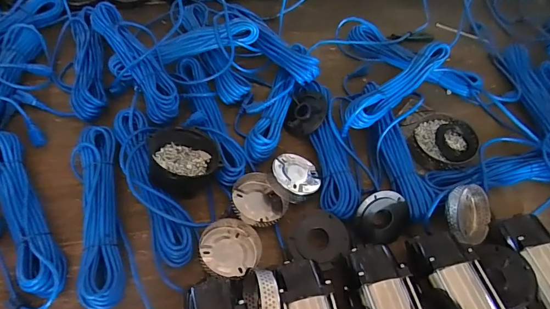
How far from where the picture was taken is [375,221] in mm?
691

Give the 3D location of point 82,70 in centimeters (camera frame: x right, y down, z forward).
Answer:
(-43.1, -18.7, 82.4)

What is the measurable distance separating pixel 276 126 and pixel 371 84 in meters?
0.258

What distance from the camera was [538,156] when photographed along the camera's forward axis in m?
0.790

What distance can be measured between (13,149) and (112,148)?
187 mm

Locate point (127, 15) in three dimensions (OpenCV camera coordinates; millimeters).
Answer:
(-428, -402, 1063)

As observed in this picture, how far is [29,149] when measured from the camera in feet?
2.562

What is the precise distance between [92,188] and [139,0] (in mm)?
640

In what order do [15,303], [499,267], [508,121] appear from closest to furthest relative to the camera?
[15,303] < [499,267] < [508,121]

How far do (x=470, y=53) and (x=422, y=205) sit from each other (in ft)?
1.991

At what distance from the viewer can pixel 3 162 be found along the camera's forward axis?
2.265 ft

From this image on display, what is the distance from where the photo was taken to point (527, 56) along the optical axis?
3.182 ft

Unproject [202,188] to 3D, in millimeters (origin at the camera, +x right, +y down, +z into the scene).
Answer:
(-142, 67, 726)

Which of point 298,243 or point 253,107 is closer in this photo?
point 298,243

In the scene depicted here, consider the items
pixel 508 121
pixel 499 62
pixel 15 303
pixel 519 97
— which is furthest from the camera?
pixel 499 62

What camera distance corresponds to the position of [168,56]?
859 millimetres

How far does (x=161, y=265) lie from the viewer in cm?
61.8

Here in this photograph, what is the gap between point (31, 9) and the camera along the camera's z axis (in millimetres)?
968

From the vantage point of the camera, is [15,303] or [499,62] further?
[499,62]

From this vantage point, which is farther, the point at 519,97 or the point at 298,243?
the point at 519,97

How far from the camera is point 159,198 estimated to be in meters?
0.673

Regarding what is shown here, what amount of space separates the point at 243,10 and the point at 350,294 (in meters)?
0.752

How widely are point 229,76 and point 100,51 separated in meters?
0.324
